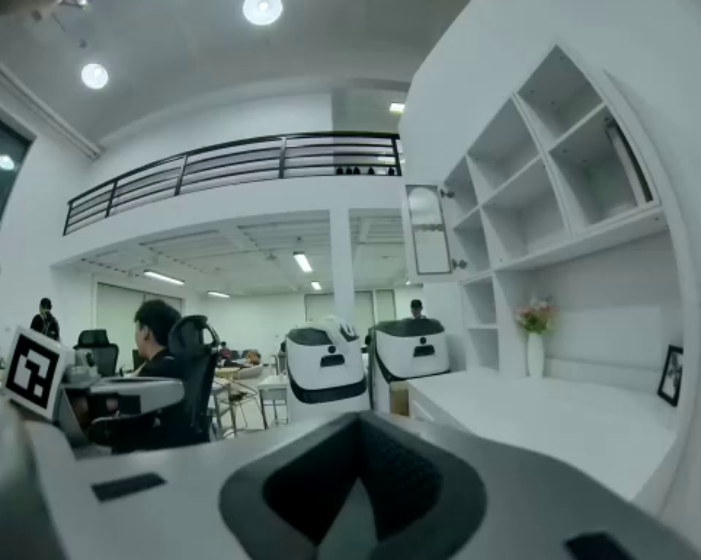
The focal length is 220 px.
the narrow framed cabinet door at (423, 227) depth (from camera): 1.21 m
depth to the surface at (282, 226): 3.20 m
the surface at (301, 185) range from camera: 2.46 m
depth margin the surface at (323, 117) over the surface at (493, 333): 1.98 m
